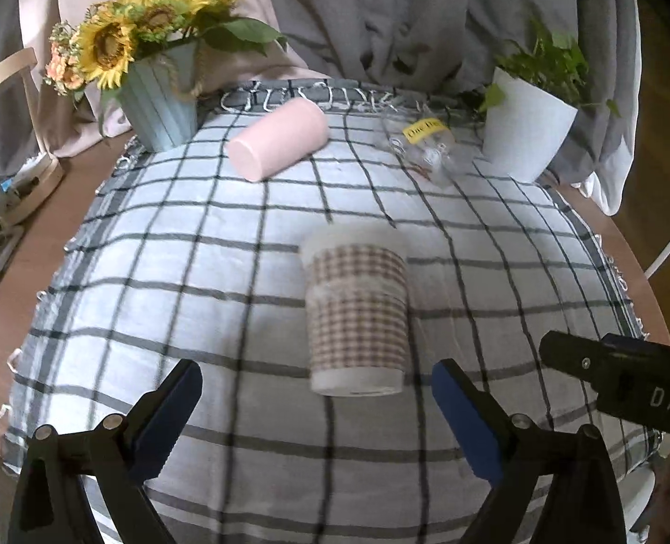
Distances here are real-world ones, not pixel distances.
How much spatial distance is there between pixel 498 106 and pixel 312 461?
46.9 centimetres

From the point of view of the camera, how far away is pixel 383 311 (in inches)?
6.13

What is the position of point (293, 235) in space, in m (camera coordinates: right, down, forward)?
(-0.037, -0.033, 0.256)

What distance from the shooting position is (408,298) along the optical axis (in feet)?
0.734

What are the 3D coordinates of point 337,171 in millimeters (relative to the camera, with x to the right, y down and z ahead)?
(4, -119, 328)

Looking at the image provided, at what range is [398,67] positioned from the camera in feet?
1.374

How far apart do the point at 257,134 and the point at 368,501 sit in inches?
13.21

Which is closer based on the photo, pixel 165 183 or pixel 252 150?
pixel 252 150

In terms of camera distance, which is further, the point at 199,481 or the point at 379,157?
the point at 379,157

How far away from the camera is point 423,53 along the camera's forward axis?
36.1 cm

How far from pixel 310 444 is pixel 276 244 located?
16.6cm

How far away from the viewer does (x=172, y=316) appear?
19.8 centimetres

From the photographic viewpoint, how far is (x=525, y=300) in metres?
0.230

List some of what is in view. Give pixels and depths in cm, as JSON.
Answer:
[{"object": "checked tablecloth", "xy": [208, 263], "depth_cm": 23.1}, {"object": "white plant pot", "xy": [524, 125], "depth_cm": 30.3}, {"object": "pink checked sleeve", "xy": [356, 312], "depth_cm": 15.3}, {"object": "pink cup", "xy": [279, 140], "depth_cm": 28.8}, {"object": "yellow label", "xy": [423, 129], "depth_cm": 29.2}, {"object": "sunflower pot", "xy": [163, 109], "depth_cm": 31.0}]

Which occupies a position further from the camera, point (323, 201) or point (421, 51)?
point (421, 51)

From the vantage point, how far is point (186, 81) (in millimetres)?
303

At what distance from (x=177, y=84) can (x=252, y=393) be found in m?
0.395

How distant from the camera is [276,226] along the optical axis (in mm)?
261
